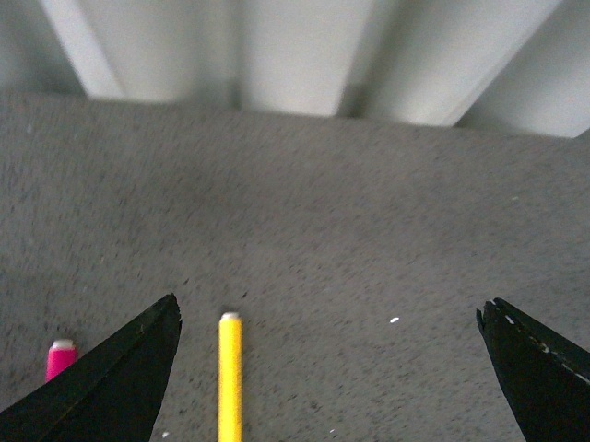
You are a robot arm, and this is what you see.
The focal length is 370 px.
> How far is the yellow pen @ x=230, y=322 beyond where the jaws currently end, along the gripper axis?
5.4 inches.
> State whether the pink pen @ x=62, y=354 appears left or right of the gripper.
That's left.
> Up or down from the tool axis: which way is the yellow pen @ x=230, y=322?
It's down.
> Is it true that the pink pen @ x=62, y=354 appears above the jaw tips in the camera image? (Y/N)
N.
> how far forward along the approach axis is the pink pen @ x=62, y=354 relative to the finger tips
It's 4.2 inches.
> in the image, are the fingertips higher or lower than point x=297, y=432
The fingertips are higher in the image.
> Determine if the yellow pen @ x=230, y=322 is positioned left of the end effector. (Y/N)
Y
